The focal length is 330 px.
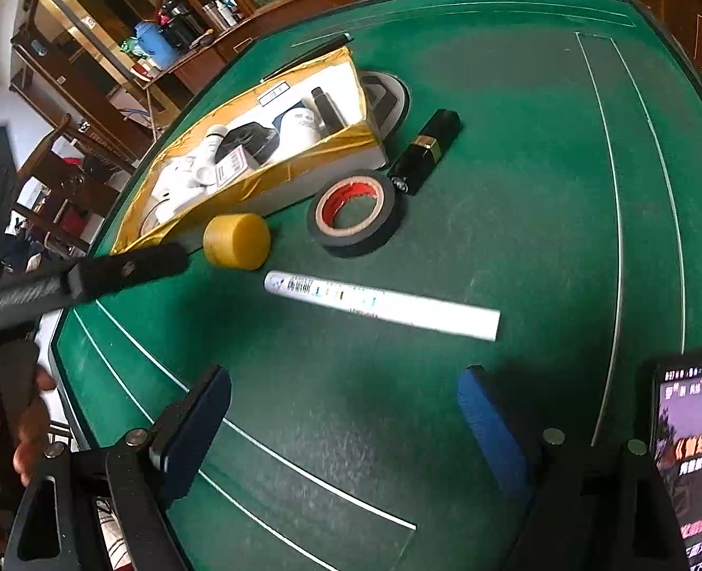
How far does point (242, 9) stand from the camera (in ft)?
3.418

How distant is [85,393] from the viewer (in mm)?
277

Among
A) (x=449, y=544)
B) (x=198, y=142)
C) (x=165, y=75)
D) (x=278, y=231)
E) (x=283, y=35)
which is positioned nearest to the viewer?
(x=449, y=544)

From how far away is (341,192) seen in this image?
21.3cm

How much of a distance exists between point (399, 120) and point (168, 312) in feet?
0.850

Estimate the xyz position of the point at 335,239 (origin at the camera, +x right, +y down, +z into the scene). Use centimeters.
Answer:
(-0.9, -2.7, 19.1)

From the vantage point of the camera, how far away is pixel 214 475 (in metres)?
0.171

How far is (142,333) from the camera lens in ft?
0.864

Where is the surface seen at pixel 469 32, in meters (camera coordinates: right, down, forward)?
(0.139, -0.290, 0.271)

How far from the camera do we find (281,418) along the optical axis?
0.171m

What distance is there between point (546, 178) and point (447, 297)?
10.0 centimetres

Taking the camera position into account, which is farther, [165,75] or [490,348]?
[165,75]

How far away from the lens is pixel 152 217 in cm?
32.3

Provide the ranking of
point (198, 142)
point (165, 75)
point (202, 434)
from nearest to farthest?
1. point (202, 434)
2. point (198, 142)
3. point (165, 75)

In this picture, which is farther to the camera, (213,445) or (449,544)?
(213,445)

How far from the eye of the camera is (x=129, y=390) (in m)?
0.239

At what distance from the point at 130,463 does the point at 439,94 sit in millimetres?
305

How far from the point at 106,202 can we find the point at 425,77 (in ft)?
3.372

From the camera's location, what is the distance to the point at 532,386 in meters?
0.127

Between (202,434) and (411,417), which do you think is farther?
(411,417)

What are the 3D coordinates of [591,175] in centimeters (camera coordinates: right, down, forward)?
(15.1, -6.8, 15.3)

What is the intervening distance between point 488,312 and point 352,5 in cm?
63.3

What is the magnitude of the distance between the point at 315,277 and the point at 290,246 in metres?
0.037
